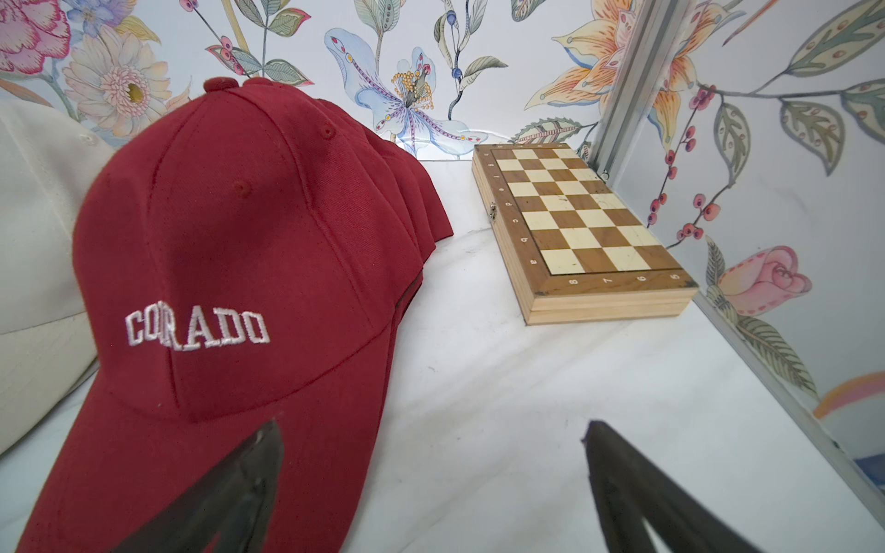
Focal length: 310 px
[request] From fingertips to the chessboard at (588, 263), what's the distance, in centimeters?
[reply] around 19.1 cm
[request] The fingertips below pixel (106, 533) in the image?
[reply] no
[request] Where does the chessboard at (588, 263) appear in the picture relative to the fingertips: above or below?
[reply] above
